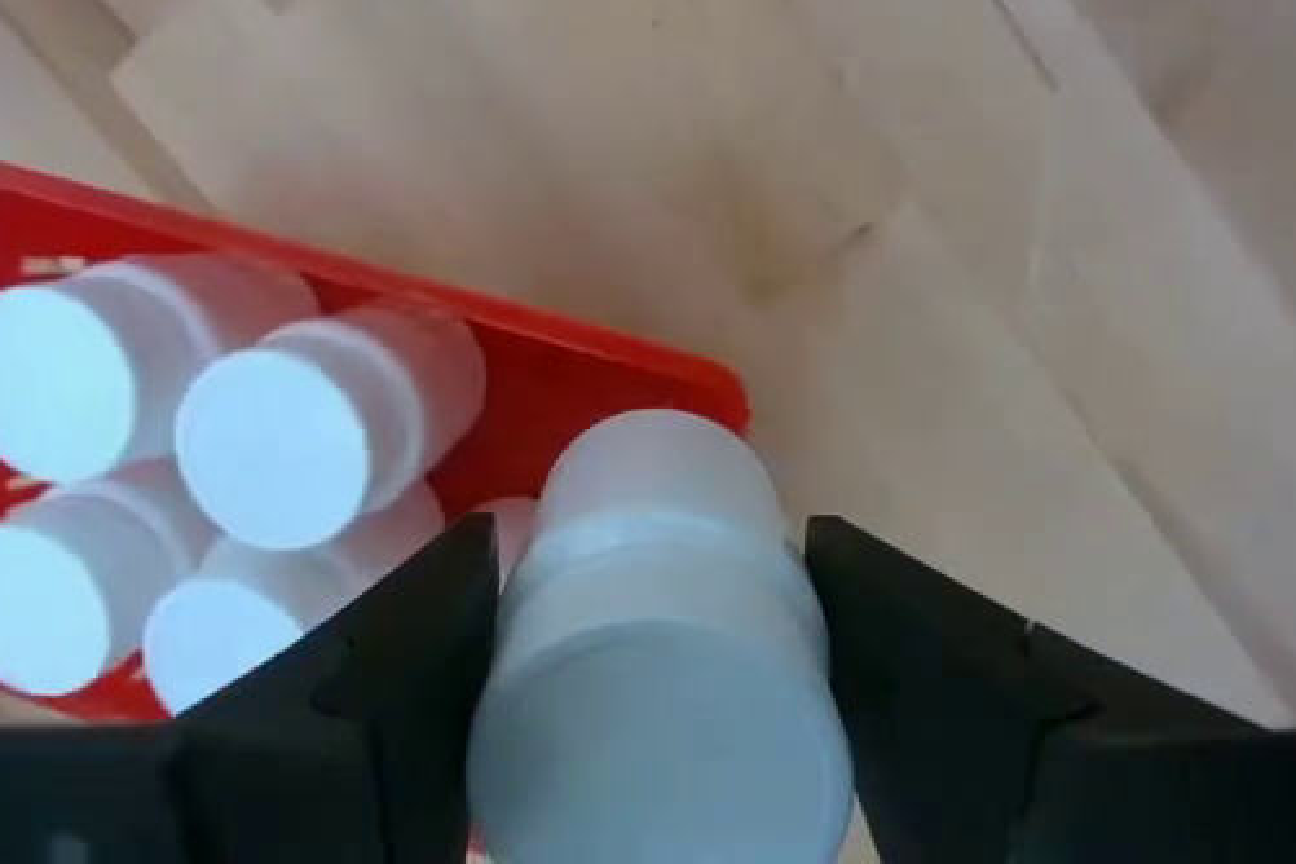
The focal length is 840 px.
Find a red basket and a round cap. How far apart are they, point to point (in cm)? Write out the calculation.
Red basket: at (42, 226), depth ≈ 16.0 cm
Round cap: at (42, 368), depth ≈ 13.6 cm
Gap in the image plane ≈ 3.2 cm
Depth gap = 16.0 - 13.6 = 2.4 cm
Total distance = √(gap in the image plane² + depth gap²) = √(3.2² + 2.4²) = 4.0 cm
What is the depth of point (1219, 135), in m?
0.169
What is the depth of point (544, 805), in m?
0.076
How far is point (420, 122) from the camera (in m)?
0.195
